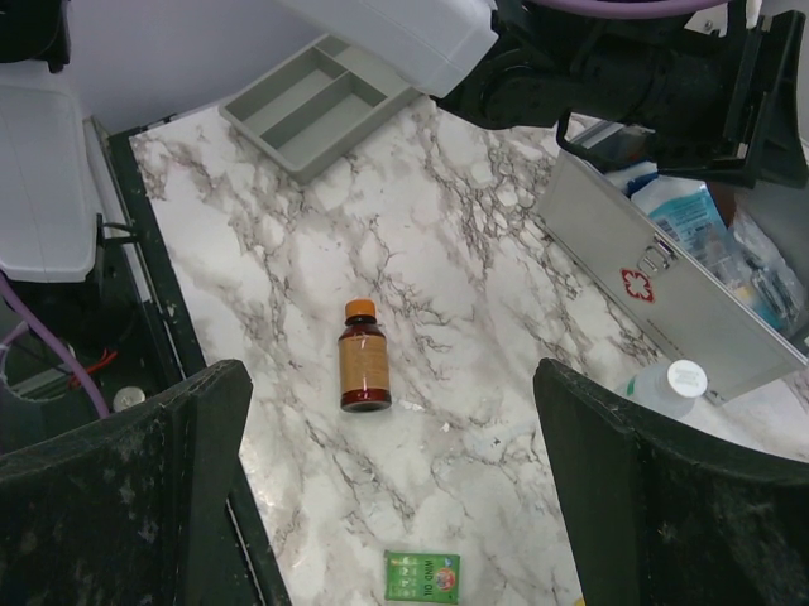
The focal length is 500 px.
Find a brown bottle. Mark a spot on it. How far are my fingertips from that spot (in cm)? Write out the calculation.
Where the fingertips would meet: pixel (388, 371), depth ≈ 14.9 cm
Brown bottle: pixel (364, 361), depth ≈ 42.8 cm
Ahead = object depth − fingertip depth = 42.8 − 14.9 = 27.9 cm
Right of the fingertips ≈ -3.2 cm
Down from the fingertips ≈ 2.8 cm
Total distance = √(ahead² + right² + down²) = √(27.9² + (-3.2)² + 2.8²) = 28.2 cm
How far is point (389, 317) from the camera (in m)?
0.493
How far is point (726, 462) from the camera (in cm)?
6.9
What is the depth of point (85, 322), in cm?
42.6
